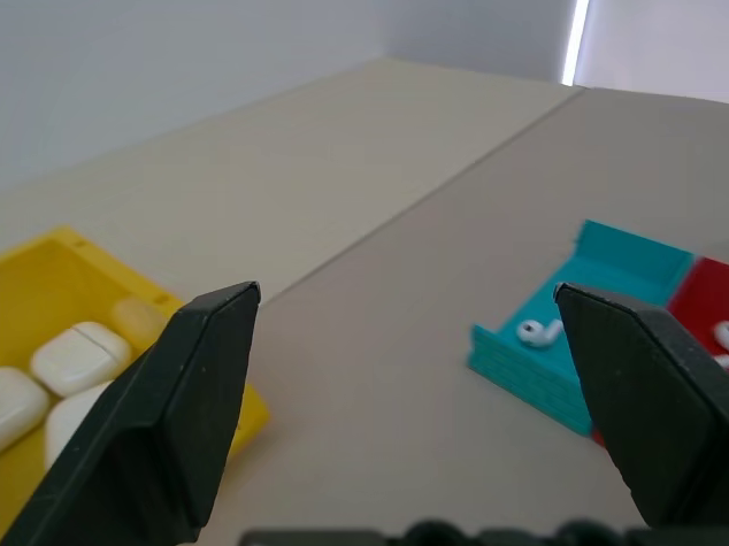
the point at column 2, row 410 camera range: 23.4 cm
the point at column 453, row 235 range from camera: 38.1 cm
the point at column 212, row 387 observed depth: 7.2 cm
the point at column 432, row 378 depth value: 25.9 cm
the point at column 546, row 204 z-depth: 41.2 cm
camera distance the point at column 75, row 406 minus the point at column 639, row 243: -7.3 cm
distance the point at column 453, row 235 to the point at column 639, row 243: 13.6 cm
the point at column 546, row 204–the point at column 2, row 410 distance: 41.9 cm
